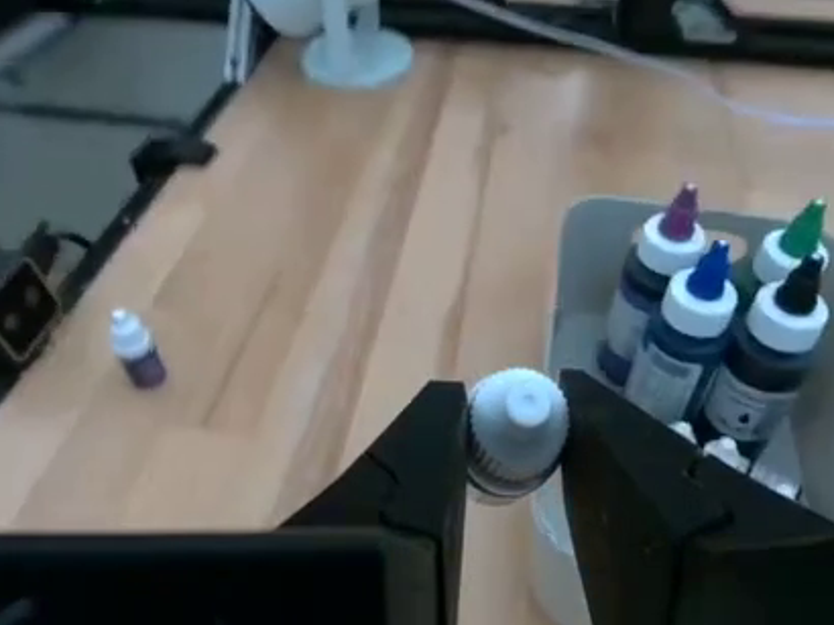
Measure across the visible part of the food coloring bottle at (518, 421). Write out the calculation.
Actual size ≈ 1.9 cm
Endpoints: (518, 367), (518, 497)
Apparent size = 497 - 367 = 130 px
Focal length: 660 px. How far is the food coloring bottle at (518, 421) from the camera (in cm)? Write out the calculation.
Depth = focal length * actual size / apparent size = 660 * 1.9 / 130 = 9.6 cm
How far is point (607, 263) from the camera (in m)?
0.36
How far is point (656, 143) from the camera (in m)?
0.52
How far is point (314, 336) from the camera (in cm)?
37.7
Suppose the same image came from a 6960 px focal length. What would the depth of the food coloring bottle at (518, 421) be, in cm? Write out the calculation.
Depth = focal length * actual size / apparent size = 6960 * 1.9 / 130 = 101.7 cm
